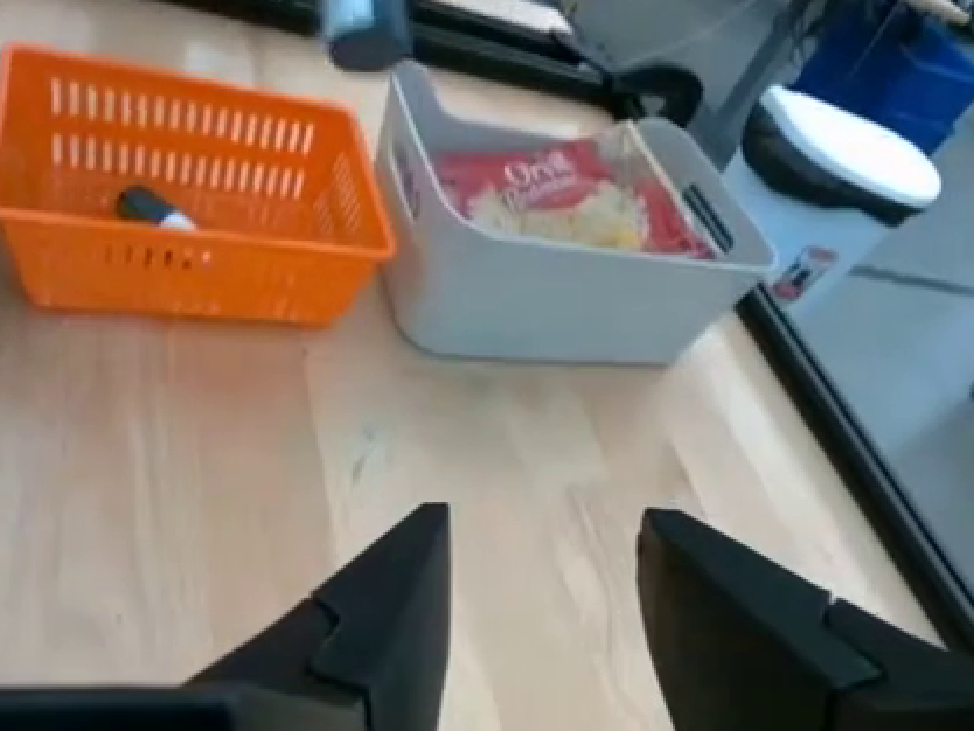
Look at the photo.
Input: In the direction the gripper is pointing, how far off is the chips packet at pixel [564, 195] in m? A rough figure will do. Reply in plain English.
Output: That'd be 0.32m.
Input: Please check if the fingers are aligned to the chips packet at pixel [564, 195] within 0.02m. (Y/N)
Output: N.
